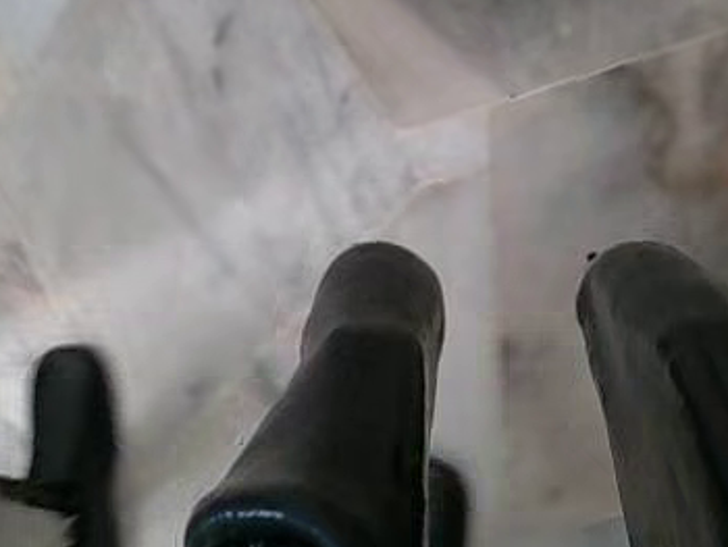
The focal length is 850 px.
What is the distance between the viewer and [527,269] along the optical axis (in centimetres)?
62.7

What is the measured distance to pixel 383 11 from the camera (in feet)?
2.12

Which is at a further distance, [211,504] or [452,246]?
[452,246]

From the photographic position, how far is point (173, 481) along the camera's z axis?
68.3 cm

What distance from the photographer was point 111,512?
677mm

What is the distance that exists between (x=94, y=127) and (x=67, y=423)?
237mm

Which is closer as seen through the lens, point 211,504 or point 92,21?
point 211,504

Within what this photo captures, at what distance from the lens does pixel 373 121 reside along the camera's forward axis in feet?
2.12

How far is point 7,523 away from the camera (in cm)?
53.4

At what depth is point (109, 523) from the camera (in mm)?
681

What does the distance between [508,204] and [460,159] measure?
50 millimetres

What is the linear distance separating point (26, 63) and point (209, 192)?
0.20m

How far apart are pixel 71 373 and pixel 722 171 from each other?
20.58 inches

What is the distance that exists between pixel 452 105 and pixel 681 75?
17.0cm

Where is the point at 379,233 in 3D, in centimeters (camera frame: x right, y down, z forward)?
(1.2, -3.1, 64.8)

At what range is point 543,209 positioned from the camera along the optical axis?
62.4 centimetres

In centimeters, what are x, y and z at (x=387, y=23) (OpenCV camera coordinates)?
(1.9, -19.5, 64.4)

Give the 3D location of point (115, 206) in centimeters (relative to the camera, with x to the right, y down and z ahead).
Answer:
(-20.4, -5.5, 68.9)

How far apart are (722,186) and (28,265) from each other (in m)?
0.55

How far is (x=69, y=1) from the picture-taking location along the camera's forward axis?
69.5cm
